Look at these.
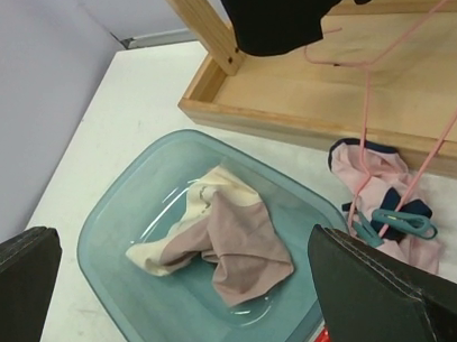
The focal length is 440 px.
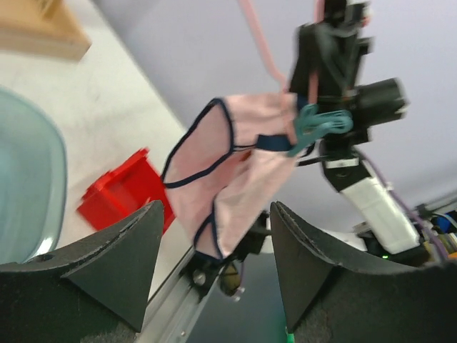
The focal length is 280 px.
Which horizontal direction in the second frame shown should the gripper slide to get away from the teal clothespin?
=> left
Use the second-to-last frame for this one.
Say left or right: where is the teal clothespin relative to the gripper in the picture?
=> right
